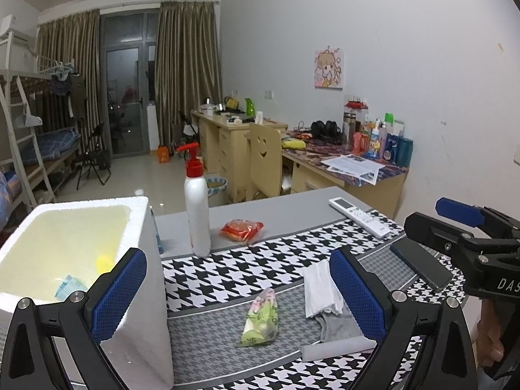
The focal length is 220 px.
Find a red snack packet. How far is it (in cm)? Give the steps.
Pixel: (242, 231)
Edges: (220, 228), (258, 233)
Size in pixels = √((258 − 220)² + (233 − 228)²) = 38 px
Actual size ≈ 7.8 cm
Depth = focal length × actual size / size in pixels = 220 × 7.8 / 38 = 45.2 cm
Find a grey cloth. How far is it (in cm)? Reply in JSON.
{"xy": [338, 324], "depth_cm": 23.4}
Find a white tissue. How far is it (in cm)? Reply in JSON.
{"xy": [319, 288], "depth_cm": 28.1}
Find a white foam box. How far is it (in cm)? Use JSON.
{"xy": [66, 258], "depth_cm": 22.4}
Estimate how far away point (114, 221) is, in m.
0.24
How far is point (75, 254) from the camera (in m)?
0.23
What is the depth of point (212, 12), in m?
3.04
